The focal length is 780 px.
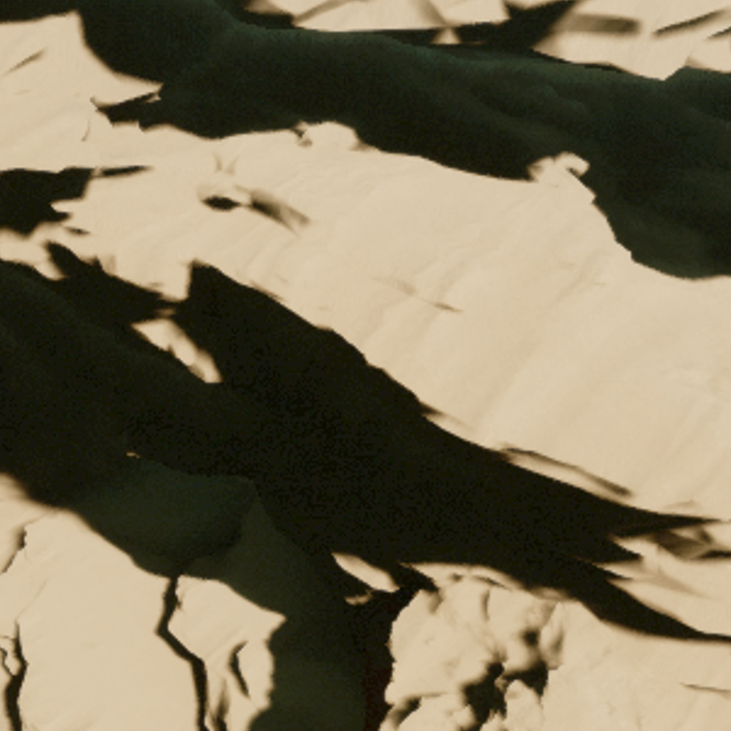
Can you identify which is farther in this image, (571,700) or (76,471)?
(76,471)

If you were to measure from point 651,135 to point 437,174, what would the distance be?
518 centimetres

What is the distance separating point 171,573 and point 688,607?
1215 centimetres

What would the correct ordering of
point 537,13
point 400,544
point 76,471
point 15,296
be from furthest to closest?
point 76,471
point 15,296
point 400,544
point 537,13

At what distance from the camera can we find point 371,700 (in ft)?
48.6

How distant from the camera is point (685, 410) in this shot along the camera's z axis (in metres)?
11.0

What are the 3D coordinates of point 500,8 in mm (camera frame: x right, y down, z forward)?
(1617, -4502, 11541)

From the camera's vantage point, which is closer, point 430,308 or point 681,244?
point 430,308

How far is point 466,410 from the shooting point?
10.5 meters

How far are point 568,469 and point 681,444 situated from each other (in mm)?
1435

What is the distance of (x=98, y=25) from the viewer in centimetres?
1195

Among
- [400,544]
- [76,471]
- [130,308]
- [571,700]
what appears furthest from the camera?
[76,471]

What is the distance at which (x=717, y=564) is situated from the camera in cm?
1147

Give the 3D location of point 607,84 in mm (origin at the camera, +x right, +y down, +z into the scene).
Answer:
(4105, -4781, 15811)

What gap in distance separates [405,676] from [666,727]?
370cm

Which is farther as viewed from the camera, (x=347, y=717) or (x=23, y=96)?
(x=347, y=717)

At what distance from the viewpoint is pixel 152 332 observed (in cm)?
1272

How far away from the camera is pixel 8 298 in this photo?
15.1m

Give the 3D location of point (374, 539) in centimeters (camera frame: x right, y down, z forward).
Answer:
(11, 326, 1420)

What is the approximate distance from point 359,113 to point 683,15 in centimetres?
462

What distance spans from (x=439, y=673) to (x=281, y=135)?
355 inches

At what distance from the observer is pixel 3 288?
14814 mm

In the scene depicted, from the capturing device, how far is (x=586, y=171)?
47.4ft
